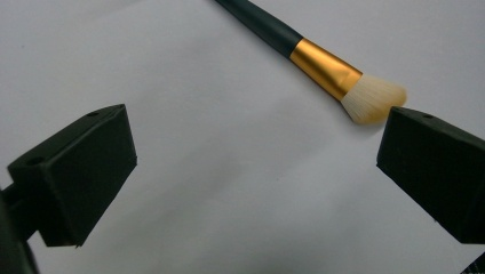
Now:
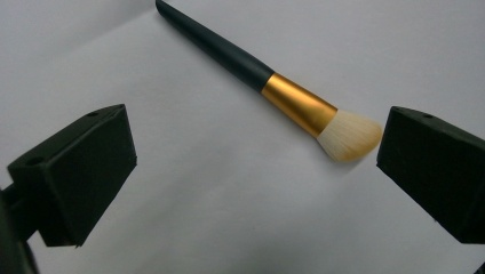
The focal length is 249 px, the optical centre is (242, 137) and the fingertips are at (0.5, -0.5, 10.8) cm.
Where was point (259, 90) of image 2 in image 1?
[288, 55]
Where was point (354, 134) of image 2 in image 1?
[378, 96]
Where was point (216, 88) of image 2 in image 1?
[246, 52]
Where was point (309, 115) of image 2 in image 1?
[334, 79]
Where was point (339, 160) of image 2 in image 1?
[362, 123]
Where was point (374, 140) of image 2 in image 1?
[399, 102]
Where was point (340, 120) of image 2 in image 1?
[364, 84]
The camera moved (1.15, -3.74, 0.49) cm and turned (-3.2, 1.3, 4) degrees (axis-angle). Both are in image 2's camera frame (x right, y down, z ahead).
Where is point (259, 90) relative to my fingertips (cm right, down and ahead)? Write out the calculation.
Match in image 1: (288, 55)
Lens distortion: small
Without the rotation = (288, 55) rotated by (3.2, -1.3, -4) degrees = (277, 37)
Parallax in y = 37 − 90 = -53 px
Pixels from centre = 37 − 137 = -100 px
Depth = (focal length × move down − pixels from centre × move ahead) ÷ parallax = (249 × (-3.74) − (-100) × 0.49) ÷ (-53) = (-931.26 − (-49)) ÷ (-53) = -882.26 ÷ (-53) = 16.6 cm
Right of the camera = (x − centre x) × depth ÷ focal length = (259 − 242) × 16.6 ÷ 249 = 1.1 cm
Down from the camera = (y − centre y) × depth ÷ focal length = (90 − 137) × 16.6 ÷ 249 = -3.1 cm
Offset = (right, down, depth) − fingertips = (1.1, -3.1, 16.6) − (0.5, -0.5, 10.8) = (0.6, -2.6, 5.8) cm
Would closing now pinch that exact spot? no
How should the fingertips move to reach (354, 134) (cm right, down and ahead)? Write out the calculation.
Match in image 1: (378, 96)
Lens distortion: small
Without the rotation = (378, 96) rotated by (3.2, -1.3, -4) degrees = (369, 73)
Parallax in y = 73 − 134 = -61 px
Pixels from centre = 73 − 137 = -64 px
Depth = (focal length × move down − pixels from centre × move ahead) ÷ parallax = (249 × (-3.74) − (-64) × 0.49) ÷ (-61) = (-931.26 − (-31.36)) ÷ (-61) = -899.9 ÷ (-61) = 14.8 cm
Right of the camera = (x − centre x) × depth ÷ focal length = (354 − 242) × 14.8 ÷ 249 = 6.7 cm
Down from the camera = (y − centre y) × depth ÷ focal length = (134 − 137) × 14.8 ÷ 249 = -0.2 cm
Offset = (right, down, depth) − fingertips = (6.7, -0.2, 14.8) − (0.5, -0.5, 10.8) = (6.2, 0.3, 4.0) cm
Would closing now pinch that exact spot? no
